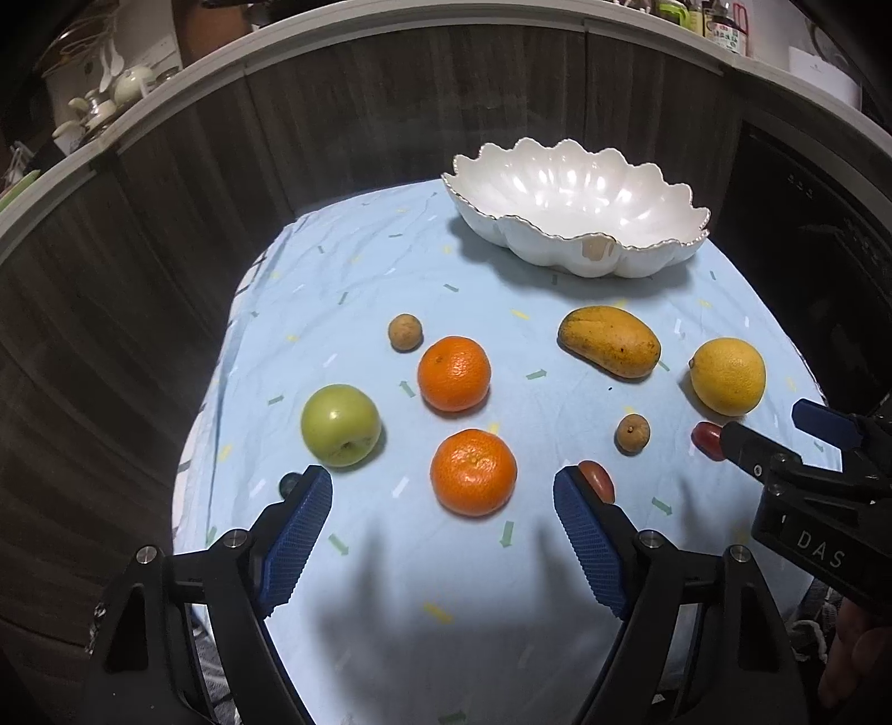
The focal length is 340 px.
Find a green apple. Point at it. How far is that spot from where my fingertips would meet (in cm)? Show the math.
Where the fingertips would meet: pixel (440, 468), depth ≈ 13.1 cm
Green apple: pixel (339, 419), depth ≈ 17.9 cm
Forward = object depth − fingertip depth = 17.9 − 13.1 = 4.8 cm
Right of the fingertips ≈ -5.5 cm
Down from the fingertips ≈ -1.3 cm
Distance = √(forward² + right² + down²) = √(4.8² + (-5.5)² + (-1.3)²) = 7.4 cm
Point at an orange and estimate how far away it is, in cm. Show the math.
Pixel: (472, 467)
Edge pixels: (435, 492), (512, 453)
Span in the image = √((512 − 435)² + (492 − 453)²) = 86 px
Physical span ≈ 4.4 cm
Distance from the camera = focal length × physical span / span in the image = 340 × 4.4 / 86 = 17.4 cm
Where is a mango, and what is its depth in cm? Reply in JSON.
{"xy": [611, 338], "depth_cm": 20.8}
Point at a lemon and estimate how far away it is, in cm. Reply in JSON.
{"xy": [726, 366], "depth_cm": 16.5}
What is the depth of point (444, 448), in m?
0.173
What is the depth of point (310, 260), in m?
0.349
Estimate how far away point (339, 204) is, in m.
0.437
